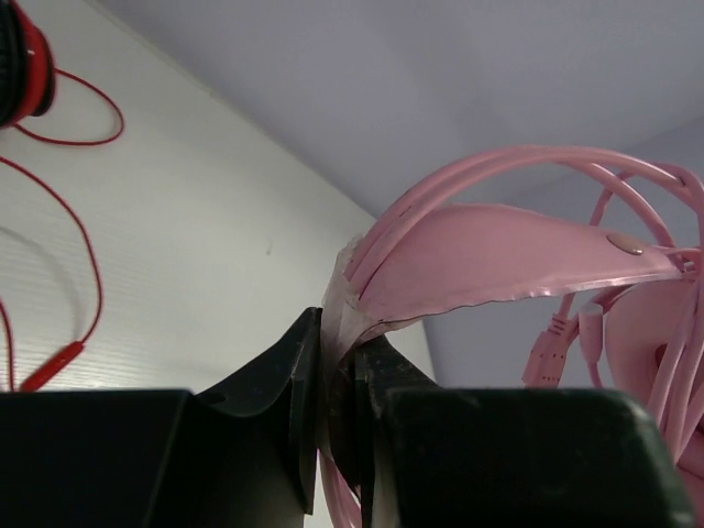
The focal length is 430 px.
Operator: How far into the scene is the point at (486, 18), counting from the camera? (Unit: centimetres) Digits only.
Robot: 51.9
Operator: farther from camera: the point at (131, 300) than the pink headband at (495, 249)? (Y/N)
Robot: Y
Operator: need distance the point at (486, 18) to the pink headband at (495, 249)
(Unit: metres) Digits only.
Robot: 0.521
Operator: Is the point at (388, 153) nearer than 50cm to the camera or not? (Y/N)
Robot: N
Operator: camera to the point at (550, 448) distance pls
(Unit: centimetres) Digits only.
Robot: 3.1
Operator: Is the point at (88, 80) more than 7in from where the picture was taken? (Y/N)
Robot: Y
